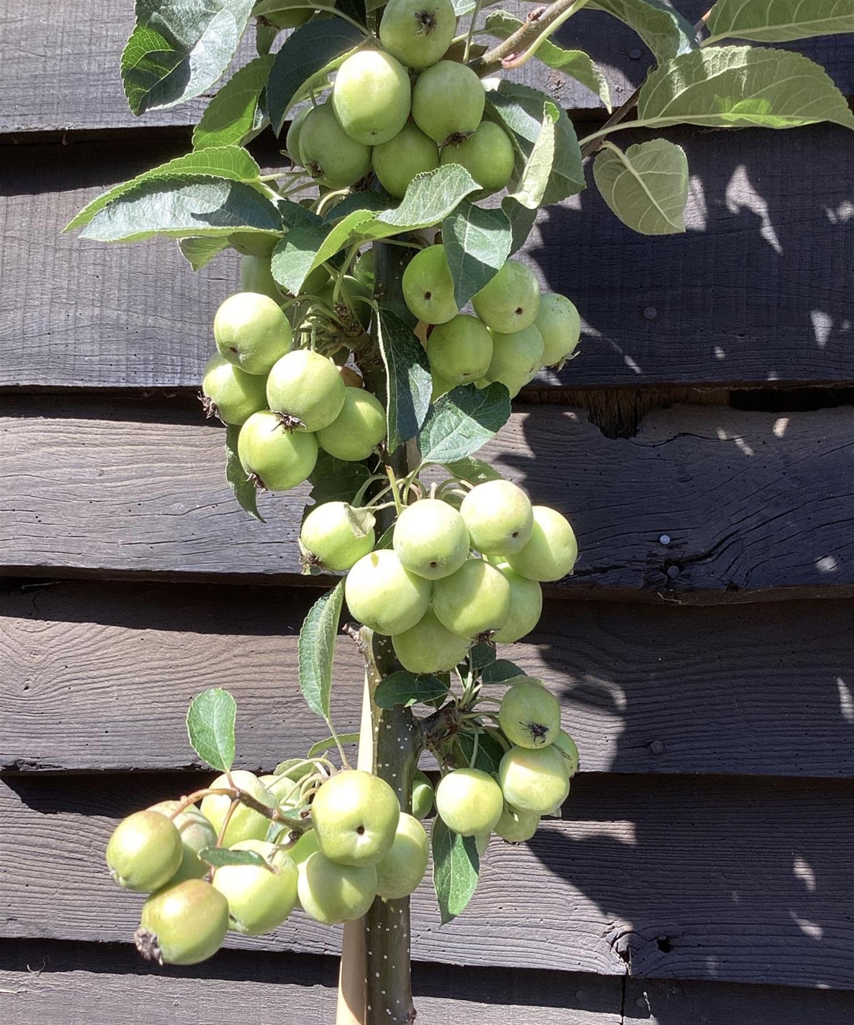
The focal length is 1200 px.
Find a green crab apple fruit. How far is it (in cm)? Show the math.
Location: (258, 889)
Edges: (249, 935), (267, 843)
Size in pixels = sqrt((267 - 249)**2 + (935 - 843)**2) = 94 px
Actual size ~ 4.7 cm
Depth = focal length * actual size / size in pixels = 1200 * 4.7 / 94 = 60.0 cm
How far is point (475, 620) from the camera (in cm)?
60.8
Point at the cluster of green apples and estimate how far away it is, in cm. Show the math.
Location: (282, 868)
Edges: (119, 884), (423, 828)
Size in pixels = sqrt((423 - 119)**2 + (884 - 828)**2) = 309 px
Actual size ~ 15.5 cm
Depth = focal length * actual size / size in pixels = 1200 * 15.5 / 309 = 60.2 cm
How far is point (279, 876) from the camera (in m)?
0.61
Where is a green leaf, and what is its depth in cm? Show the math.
Location: (185, 210)
Edges: (92, 218), (272, 206)
Size in pixels = sqrt((272 - 92)**2 + (218 - 206)**2) = 180 px
Actual size ~ 9.3 cm
Depth = focal length * actual size / size in pixels = 1200 * 9.3 / 180 = 62.0 cm
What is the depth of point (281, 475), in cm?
64.6
